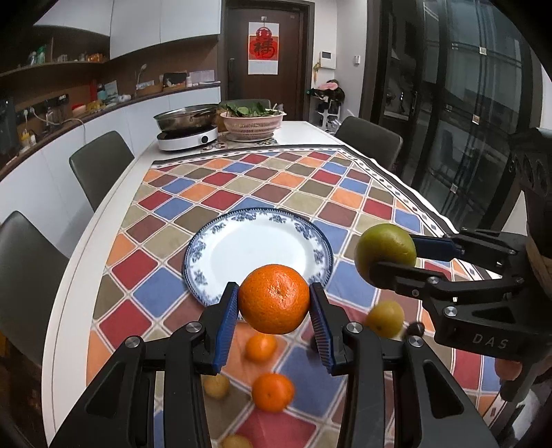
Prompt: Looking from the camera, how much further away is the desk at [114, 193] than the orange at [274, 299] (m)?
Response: 0.377

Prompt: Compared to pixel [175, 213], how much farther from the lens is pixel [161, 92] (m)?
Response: 1.018

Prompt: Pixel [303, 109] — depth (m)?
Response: 2.085

